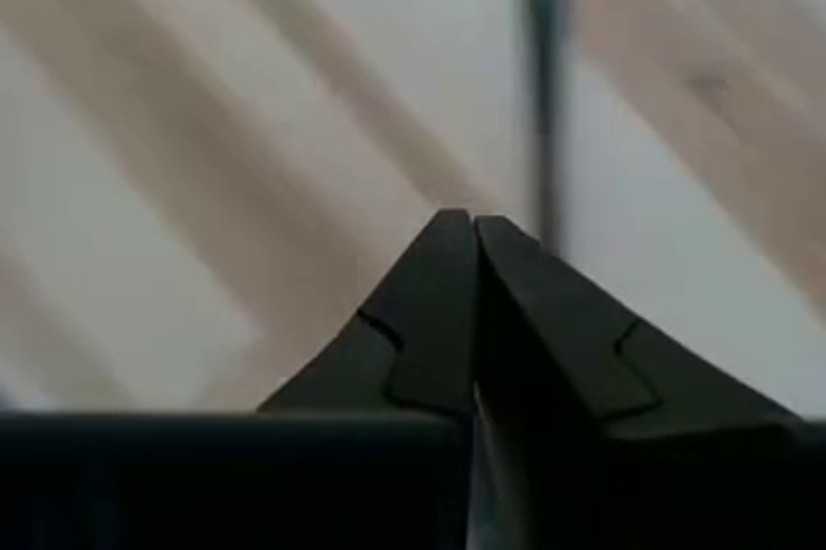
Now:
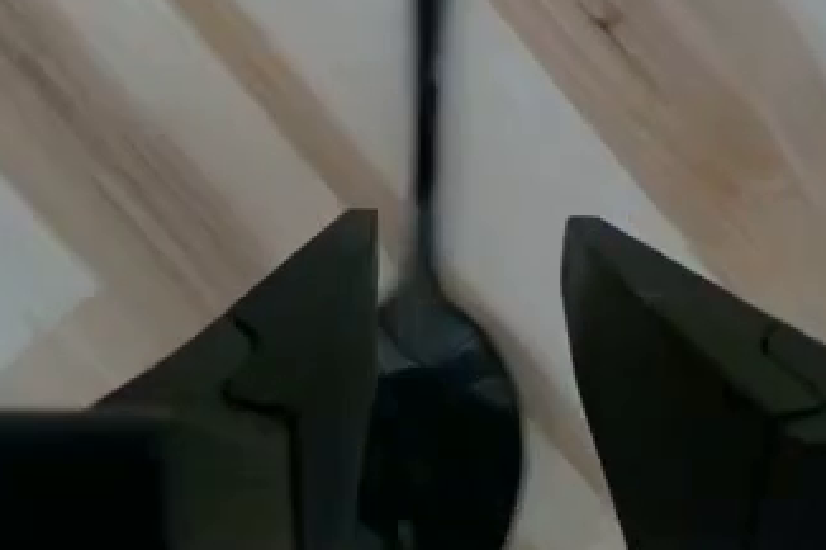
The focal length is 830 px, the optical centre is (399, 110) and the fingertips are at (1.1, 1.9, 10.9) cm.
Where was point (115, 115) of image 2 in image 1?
[280, 184]
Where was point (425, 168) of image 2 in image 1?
[549, 221]
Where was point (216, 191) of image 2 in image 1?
[365, 248]
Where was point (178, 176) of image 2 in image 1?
[332, 235]
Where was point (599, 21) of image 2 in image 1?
[694, 83]
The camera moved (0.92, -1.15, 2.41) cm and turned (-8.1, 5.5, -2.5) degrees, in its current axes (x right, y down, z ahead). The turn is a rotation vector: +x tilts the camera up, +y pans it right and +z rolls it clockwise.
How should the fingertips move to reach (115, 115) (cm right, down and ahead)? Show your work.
Match in image 1: (280, 184)
Lens distortion: small
Corrected for the turn = (280, 184) rotated by (8.1, -5.5, 2.5) degrees = (197, 60)
Parallax in x = 197 − 115 = 82 px
Pixels from centre = 197 − 399 = -202 px
Depth = (focal length × move right − pixels from centre × move ahead) ÷ parallax = (830 × 0.92 − (-202) × 2.41) ÷ 82 = (763.6 − (-486.82)) ÷ 82 = 1250.42 ÷ 82 = 15.2 cm
Right of the camera = (x − centre x) × depth ÷ focal length = (115 − 399) × 15.2 ÷ 830 = -5.2 cm
Down from the camera = (y − centre y) × depth ÷ focal length = (115 − 110) × 15.2 ÷ 830 = 0.1 cm
From the fingertips = (right, down, depth) − fingertips = (-5.2, 0.1, 15.2) − (1.1, 1.9, 10.9) = (-6.3, -1.8, 4.3) cm
Would the fingertips close on that exact spot? no
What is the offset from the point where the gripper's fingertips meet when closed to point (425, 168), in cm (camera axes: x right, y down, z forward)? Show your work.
Match in image 1: (549, 221)
Lens distortion: small
Corrected for the turn = (549, 221) rotated by (8.1, -5.5, 2.5) degrees = (464, 107)
Parallax in y = 107 − 168 = -61 px
Pixels from centre = 107 − 110 = -3 px
Depth = (focal length × move down − pixels from centre × move ahead) ÷ parallax = (830 × (-1.15) − (-3) × 2.41) ÷ (-61) = (-954.5 − (-7.23)) ÷ (-61) = -947.27 ÷ (-61) = 15.5 cm
Right of the camera = (x − centre x) × depth ÷ focal length = (425 − 399) × 15.5 ÷ 830 = 0.5 cm
Down from the camera = (y − centre y) × depth ÷ focal length = (168 − 110) × 15.5 ÷ 830 = 1.1 cm
From the fingertips = (right, down, depth) − fingertips = (0.5, 1.1, 15.5) − (1.1, 1.9, 10.9) = (-0.6, -0.8, 4.6) cm
Would the fingertips close on that exact spot? no
